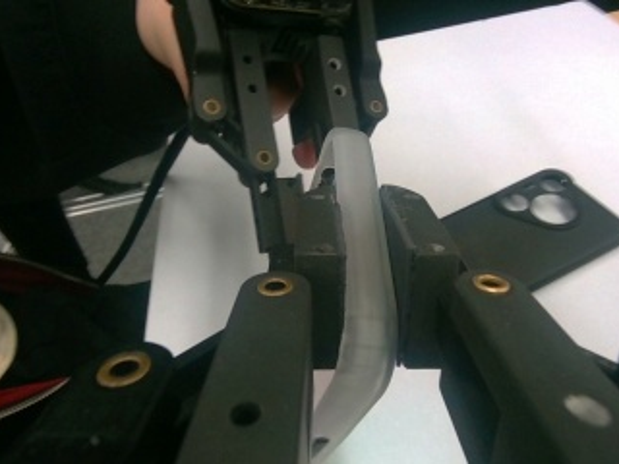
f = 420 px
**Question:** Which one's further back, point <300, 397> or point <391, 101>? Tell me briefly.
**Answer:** Looking at point <300, 397> and point <391, 101>, the one further back is point <391, 101>.

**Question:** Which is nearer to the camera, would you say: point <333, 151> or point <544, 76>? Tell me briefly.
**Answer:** The nearer to the camera, of point <333, 151> and point <544, 76>, is point <333, 151>.

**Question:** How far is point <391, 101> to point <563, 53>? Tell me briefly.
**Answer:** Straight-line distance, point <391, 101> to point <563, 53>: 7.5 inches.

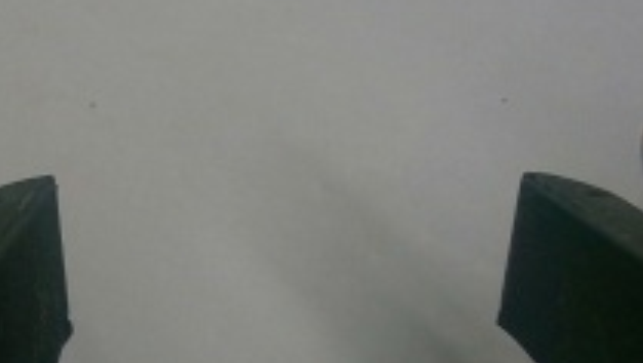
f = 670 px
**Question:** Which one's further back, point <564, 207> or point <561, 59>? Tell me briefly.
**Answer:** Looking at point <564, 207> and point <561, 59>, the one further back is point <561, 59>.

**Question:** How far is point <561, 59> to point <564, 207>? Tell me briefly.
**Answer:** Straight-line distance, point <561, 59> to point <564, 207>: 3.5 inches.

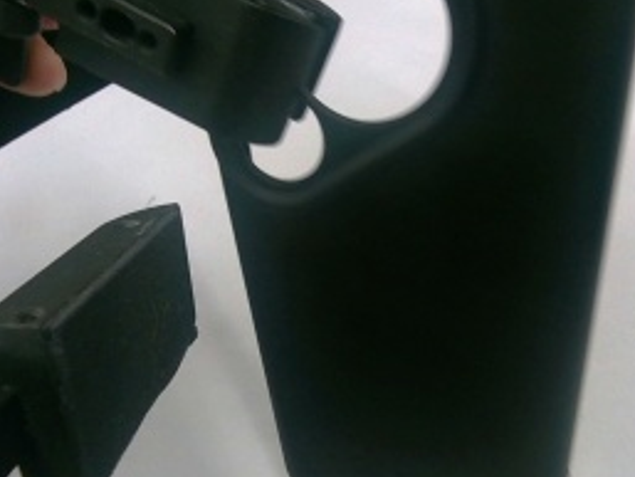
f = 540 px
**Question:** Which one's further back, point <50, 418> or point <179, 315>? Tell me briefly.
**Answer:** Looking at point <50, 418> and point <179, 315>, the one further back is point <179, 315>.

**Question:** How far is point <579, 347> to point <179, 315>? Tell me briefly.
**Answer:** Straight-line distance, point <579, 347> to point <179, 315>: 3.1 inches.

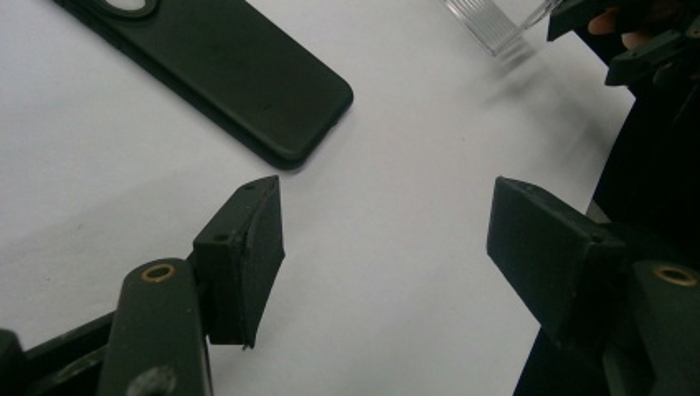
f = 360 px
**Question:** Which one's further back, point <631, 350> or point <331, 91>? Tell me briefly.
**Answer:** Looking at point <631, 350> and point <331, 91>, the one further back is point <331, 91>.

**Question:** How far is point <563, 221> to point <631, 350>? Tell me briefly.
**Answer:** Straight-line distance, point <563, 221> to point <631, 350>: 1.0 inches.

